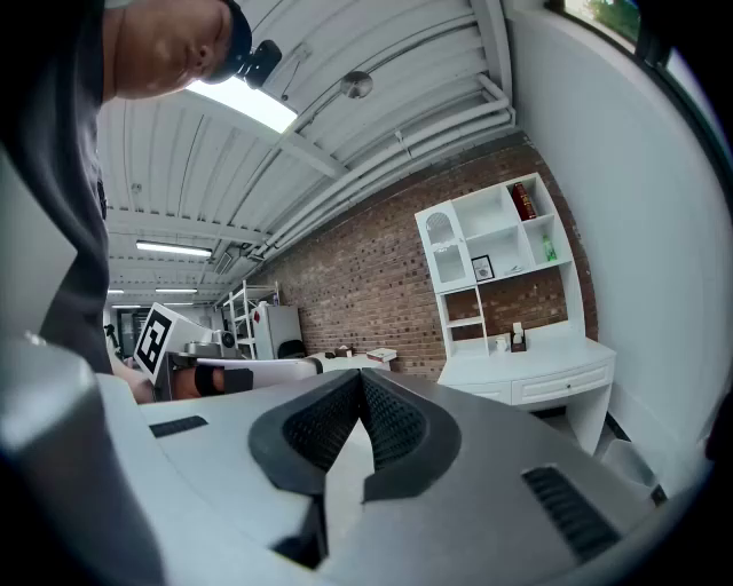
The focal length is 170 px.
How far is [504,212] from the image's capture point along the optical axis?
1.09m

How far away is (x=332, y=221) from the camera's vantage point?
2.27 meters

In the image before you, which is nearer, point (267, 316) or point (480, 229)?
point (480, 229)

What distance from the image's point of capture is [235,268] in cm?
340.5

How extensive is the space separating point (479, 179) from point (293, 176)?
2019 millimetres

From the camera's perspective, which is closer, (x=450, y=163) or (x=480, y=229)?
(x=480, y=229)

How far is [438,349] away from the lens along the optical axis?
4.923ft

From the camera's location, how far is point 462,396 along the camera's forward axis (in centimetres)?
7.1

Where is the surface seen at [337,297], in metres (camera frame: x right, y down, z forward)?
(-0.347, 0.118, 2.206)

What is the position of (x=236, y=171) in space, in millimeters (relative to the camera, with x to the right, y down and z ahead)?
(-1427, -1309, 1446)

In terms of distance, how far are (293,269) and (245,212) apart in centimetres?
118.8

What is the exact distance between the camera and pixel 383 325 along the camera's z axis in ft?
6.01

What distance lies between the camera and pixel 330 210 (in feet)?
6.72

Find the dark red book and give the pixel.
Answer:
(523, 199)

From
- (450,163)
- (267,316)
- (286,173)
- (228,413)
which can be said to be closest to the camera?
(228,413)

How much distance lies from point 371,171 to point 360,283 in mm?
1233

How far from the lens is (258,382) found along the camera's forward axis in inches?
4.64

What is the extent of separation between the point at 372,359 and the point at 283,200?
93.87 inches
